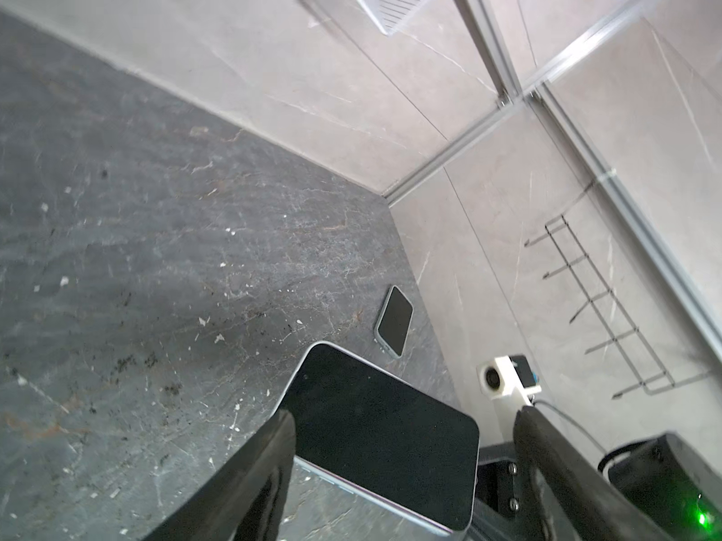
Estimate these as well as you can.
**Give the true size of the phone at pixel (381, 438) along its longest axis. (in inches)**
5.8 in

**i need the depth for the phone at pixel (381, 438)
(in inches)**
8.2 in

